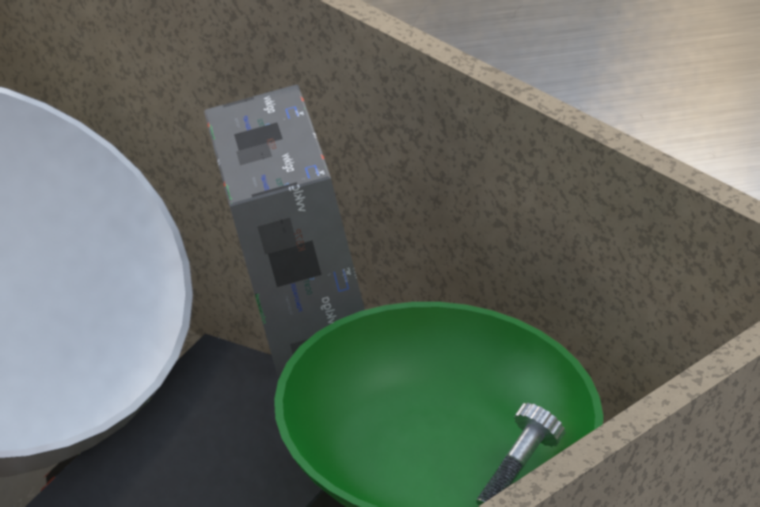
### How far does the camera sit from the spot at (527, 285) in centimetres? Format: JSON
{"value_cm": 109.0}

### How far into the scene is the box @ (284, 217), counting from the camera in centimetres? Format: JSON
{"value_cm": 101.4}

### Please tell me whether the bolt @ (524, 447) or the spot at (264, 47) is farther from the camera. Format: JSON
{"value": "spot at (264, 47)"}

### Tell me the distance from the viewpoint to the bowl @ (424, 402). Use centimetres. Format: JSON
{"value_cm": 102.1}

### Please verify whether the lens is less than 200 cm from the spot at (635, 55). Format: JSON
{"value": true}

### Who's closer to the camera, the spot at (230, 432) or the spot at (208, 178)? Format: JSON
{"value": "spot at (230, 432)"}

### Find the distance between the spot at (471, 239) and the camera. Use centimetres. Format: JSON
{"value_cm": 110.4}

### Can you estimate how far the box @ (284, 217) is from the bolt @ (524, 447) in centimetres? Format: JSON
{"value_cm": 12.9}

